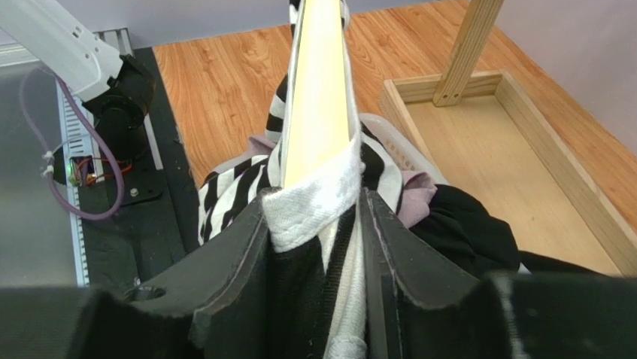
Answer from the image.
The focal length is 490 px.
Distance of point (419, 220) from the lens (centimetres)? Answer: 53 cm.
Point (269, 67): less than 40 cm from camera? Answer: Nope.
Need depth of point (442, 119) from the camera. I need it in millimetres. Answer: 819 mm.
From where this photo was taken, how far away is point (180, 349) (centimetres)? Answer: 5 cm.
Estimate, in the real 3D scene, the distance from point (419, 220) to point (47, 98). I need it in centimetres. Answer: 62 cm.
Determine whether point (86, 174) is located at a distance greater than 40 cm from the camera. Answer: Yep.
